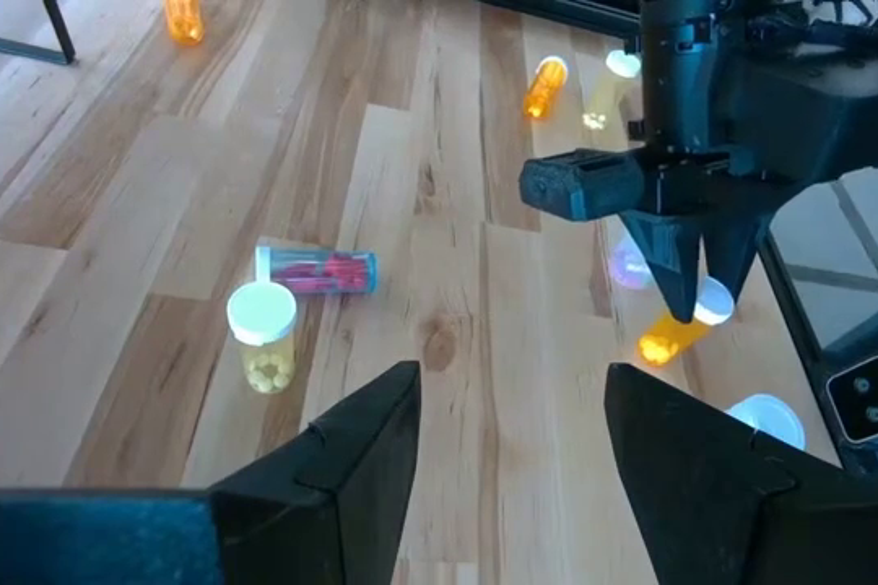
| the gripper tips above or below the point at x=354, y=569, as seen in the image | above |
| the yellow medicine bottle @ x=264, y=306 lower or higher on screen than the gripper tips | higher |
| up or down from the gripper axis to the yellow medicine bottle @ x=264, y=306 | down |
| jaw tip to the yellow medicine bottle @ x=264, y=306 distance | 14.5 centimetres |
